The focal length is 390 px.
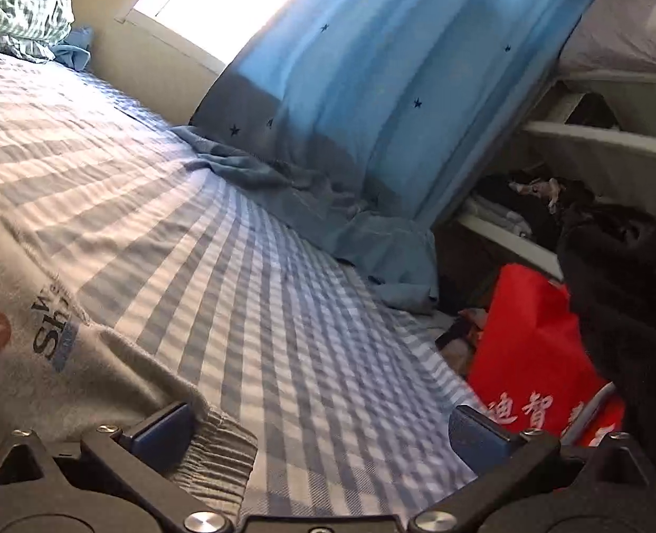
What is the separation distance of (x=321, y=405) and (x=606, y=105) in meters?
1.632

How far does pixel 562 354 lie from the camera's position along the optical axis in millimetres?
439

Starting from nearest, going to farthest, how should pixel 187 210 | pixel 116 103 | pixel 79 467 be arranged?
pixel 79 467 → pixel 187 210 → pixel 116 103

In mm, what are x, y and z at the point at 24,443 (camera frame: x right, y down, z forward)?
(-70, 38, 63)

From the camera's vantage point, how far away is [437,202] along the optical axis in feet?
4.336

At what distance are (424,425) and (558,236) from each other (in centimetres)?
84.9

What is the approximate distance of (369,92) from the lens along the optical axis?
134.2 centimetres

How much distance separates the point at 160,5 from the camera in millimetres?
1170

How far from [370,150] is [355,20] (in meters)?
0.501

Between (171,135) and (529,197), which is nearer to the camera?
(171,135)

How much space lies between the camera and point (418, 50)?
129.3 centimetres

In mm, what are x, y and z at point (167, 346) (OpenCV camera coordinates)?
(-101, 49, 231)

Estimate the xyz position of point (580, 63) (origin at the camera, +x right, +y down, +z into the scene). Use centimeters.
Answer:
(99.0, -84.3, 117.9)

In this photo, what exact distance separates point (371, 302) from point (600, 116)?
1.258 m

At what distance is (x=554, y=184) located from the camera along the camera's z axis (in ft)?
3.640

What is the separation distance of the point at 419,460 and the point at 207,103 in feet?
4.075

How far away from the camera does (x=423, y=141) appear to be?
140.0cm

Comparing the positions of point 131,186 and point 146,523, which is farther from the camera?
point 131,186

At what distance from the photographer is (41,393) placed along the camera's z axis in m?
0.099

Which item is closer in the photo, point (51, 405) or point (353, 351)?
point (51, 405)

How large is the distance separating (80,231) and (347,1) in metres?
1.378

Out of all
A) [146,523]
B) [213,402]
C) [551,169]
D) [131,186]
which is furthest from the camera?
[551,169]

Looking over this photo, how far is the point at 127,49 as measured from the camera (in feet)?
3.698
